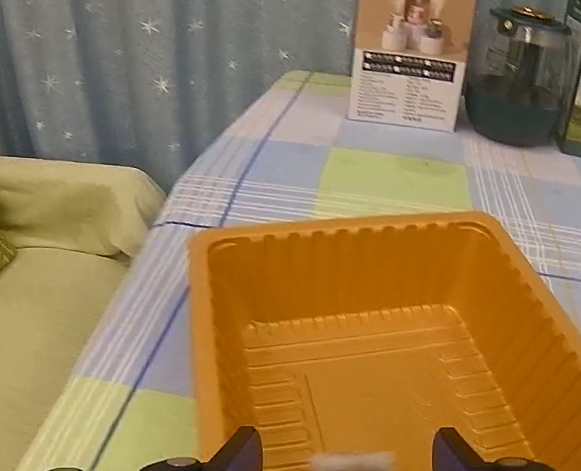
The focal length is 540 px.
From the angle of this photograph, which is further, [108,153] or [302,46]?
[108,153]

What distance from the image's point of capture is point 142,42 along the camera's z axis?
35.11 inches

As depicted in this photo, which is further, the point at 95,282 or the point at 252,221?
the point at 95,282

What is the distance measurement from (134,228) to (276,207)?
0.51 meters

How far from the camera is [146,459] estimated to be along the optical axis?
282mm

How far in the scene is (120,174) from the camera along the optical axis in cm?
92.5

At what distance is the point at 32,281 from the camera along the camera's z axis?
919 mm

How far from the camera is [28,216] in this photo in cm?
98.9

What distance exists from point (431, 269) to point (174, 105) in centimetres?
71.6

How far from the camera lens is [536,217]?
1.589 feet

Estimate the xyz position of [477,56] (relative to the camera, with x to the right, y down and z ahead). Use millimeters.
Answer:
(218, -222, 596)

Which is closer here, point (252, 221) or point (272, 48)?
point (252, 221)

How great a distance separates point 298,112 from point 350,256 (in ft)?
1.16

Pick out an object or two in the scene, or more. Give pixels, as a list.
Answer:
- orange ribbed plastic tray (220, 314)

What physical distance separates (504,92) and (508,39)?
6.7 cm

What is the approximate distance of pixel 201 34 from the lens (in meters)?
0.89

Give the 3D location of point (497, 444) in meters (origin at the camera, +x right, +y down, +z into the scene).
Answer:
(0.123, 0.123, 0.285)

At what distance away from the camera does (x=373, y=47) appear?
602 mm
